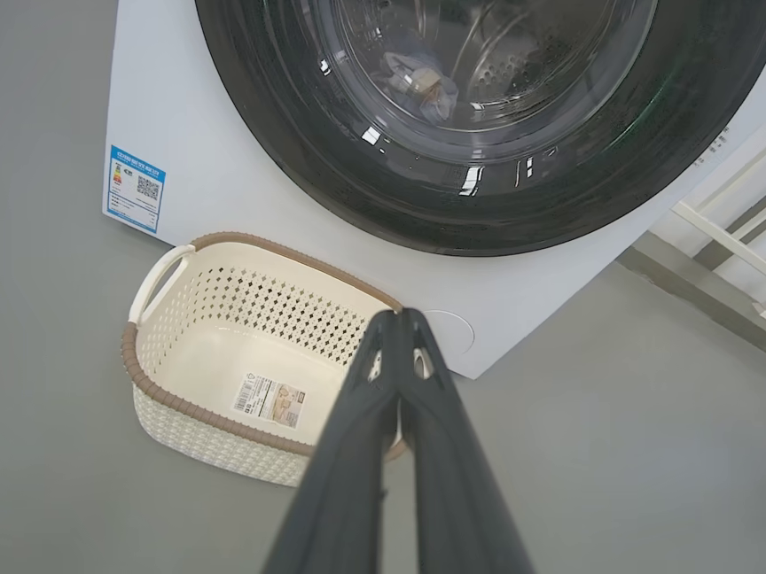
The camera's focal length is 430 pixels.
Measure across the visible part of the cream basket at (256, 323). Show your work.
True span ~ 22.8 cm
Opposite edges: (192, 457), (291, 251)
Apparent span = sqrt((291 - 192)**2 + (457 - 251)**2) = 229 px
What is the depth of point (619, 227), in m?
0.47
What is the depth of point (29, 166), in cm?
55.3
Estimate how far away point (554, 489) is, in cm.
61.2
